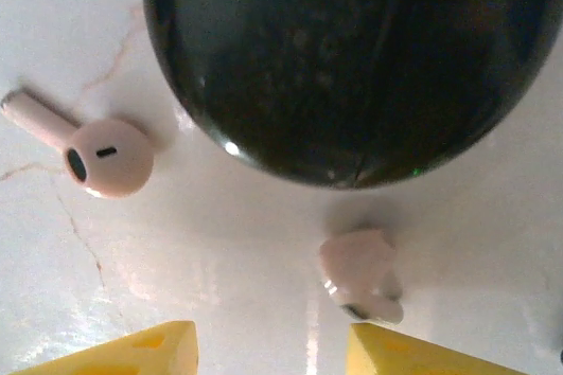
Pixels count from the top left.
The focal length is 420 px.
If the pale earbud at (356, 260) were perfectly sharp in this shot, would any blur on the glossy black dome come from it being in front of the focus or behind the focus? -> in front of the focus
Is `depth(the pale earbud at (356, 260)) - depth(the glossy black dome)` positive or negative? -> positive
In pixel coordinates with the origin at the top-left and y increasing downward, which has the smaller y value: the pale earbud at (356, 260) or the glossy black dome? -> the glossy black dome
